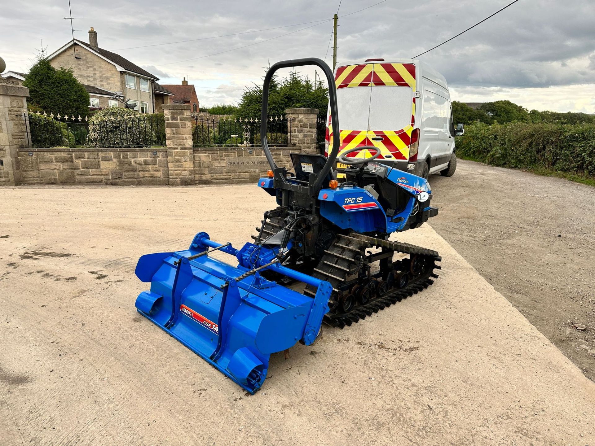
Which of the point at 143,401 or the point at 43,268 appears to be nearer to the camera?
the point at 143,401

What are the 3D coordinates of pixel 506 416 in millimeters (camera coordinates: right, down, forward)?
(1421, 1318, 2764)

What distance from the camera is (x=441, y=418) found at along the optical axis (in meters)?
2.73

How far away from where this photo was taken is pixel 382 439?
2.52 metres

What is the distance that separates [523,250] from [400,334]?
3850mm

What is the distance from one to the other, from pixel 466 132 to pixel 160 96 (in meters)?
34.2

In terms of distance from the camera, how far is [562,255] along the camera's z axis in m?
6.31

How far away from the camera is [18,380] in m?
3.01

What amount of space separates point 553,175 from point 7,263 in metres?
15.1

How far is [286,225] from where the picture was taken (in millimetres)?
3973

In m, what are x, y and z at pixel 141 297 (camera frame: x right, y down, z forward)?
(-1.54, 0.73, 3.99)

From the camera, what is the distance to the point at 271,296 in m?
3.33

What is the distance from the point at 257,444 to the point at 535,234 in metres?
6.85

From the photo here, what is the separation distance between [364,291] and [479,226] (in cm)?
474

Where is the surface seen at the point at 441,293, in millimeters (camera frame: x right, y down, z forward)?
(1709, 833, 4824)

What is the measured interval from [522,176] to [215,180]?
33.4 ft

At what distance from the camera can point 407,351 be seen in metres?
3.54

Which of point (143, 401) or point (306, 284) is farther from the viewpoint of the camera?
point (306, 284)

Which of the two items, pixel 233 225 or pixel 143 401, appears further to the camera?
pixel 233 225

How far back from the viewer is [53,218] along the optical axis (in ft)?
25.0

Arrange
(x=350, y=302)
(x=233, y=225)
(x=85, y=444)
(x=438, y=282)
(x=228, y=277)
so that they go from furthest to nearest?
(x=233, y=225) > (x=438, y=282) > (x=350, y=302) > (x=228, y=277) > (x=85, y=444)

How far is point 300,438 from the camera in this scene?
2.52m

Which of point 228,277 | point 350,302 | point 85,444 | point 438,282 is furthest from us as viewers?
point 438,282
